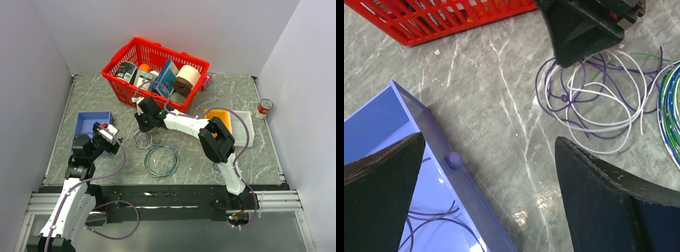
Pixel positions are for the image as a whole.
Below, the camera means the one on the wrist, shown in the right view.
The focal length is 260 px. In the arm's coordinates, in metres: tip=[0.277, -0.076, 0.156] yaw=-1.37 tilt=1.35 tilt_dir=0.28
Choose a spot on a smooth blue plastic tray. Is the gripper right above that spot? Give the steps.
Smooth blue plastic tray: pixel (453, 195)
Spot straight below the gripper: (535, 186)
Gap right in the image ≈ -0.056 m
Gap up in the image ≈ -0.018 m
Image right, in the arm's axes = (cos(yaw), sin(yaw)) = (cos(-1.37), sin(-1.37)) = (0.199, -0.980)
Image up, in the arm's axes = (-sin(yaw), cos(yaw)) = (0.980, 0.199)
Move = gap right × image right + gap up × image up = -0.056 × (0.199, -0.980) + (-0.018) × (0.980, 0.199) = (-0.029, 0.051) m
New position = tip + move = (0.277, -0.076) + (-0.029, 0.051) = (0.248, -0.025) m
Length of the move = √((-0.029)² + 0.051²) = 0.059 m
Lined up (within 0.02 m)? 0.059 ≥ 0.02, so no
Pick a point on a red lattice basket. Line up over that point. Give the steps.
Red lattice basket: pixel (420, 3)
Spot straight below the gripper: (535, 186)
Gap right in the image ≈ -0.124 m
Gap up in the image ≈ 0.221 m
Image right, in the arm's axes = (cos(yaw), sin(yaw)) = (cos(-1.37), sin(-1.37)) = (0.199, -0.980)
Image up, in the arm's axes = (-sin(yaw), cos(yaw)) = (0.980, 0.199)
Move = gap right × image right + gap up × image up = -0.124 × (0.199, -0.980) + 0.221 × (0.980, 0.199) = (0.192, 0.165) m
New position = tip + move = (0.277, -0.076) + (0.192, 0.165) = (0.469, 0.089) m
Length of the move = √(0.192² + 0.165²) = 0.253 m
Lined up before the move (within 0.02 m)? 0.253 ≥ 0.02, so no
